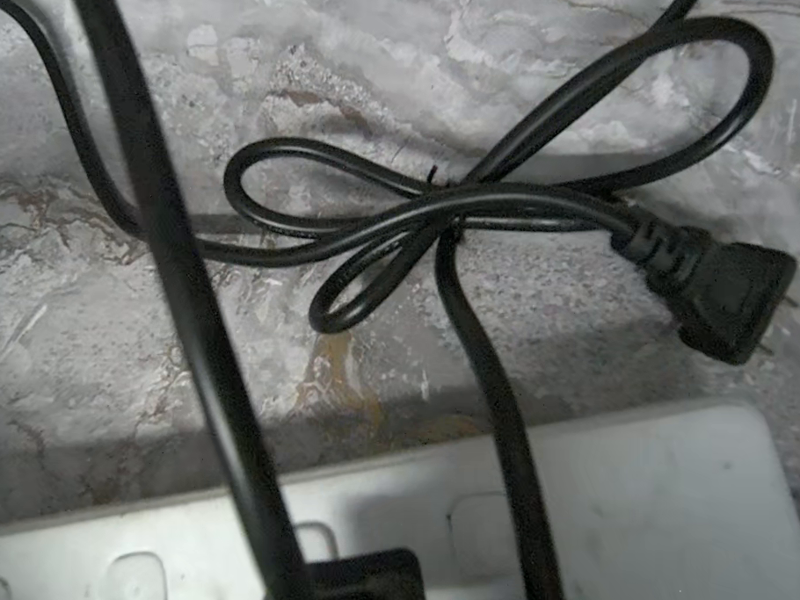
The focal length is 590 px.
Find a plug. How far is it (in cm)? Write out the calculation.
Pixel: (723, 285)
Opposite edges: (681, 338), (710, 235)
Apparent size = √((710 - 681)² + (338 - 235)²) = 107 px
Actual size ≈ 2.6 cm
Depth = focal length · actual size / apparent size = 590 · 2.6 / 107 = 14.3 cm
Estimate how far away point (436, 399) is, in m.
0.166
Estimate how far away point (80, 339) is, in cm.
19.2
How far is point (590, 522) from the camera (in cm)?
12.3
